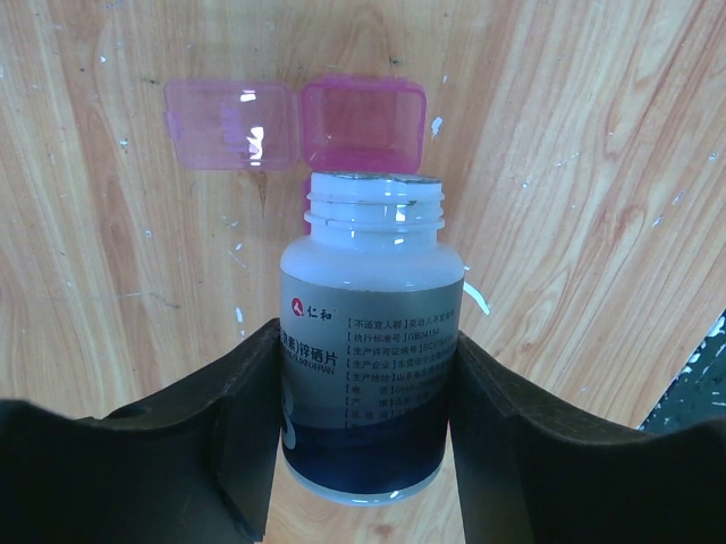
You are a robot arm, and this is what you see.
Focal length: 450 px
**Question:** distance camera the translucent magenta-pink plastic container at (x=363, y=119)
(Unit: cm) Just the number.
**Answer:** 15.4

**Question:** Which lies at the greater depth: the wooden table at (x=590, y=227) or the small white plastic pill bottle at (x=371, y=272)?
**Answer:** wooden table

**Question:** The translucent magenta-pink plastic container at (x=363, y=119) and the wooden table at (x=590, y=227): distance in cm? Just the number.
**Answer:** 9.7

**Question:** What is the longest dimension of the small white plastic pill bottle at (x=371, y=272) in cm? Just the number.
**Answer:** 8.5

